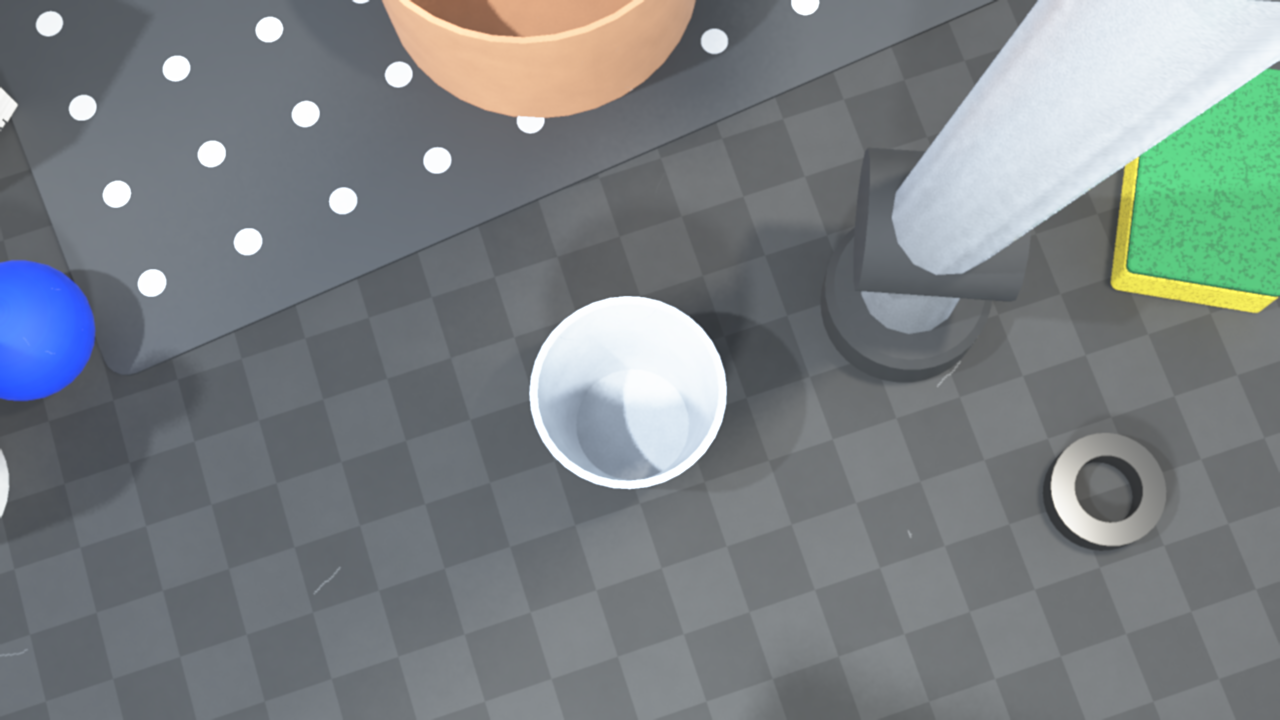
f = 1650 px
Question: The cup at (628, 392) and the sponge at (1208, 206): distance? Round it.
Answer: roughly 11 inches

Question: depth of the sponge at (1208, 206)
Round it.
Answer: roughly 31 inches

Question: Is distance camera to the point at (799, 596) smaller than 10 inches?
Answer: no

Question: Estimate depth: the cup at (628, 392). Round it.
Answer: roughly 32 inches

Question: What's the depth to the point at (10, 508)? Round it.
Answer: roughly 32 inches

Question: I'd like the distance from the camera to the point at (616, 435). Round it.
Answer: roughly 31 inches

